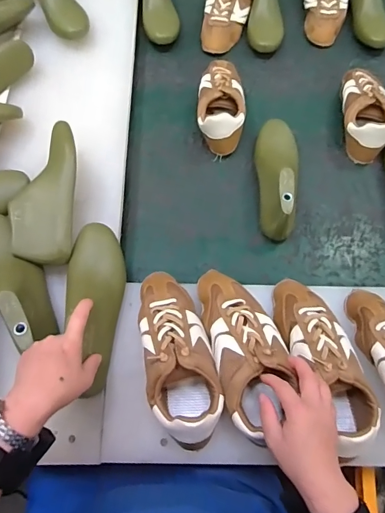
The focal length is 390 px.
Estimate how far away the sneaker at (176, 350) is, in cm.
51.1
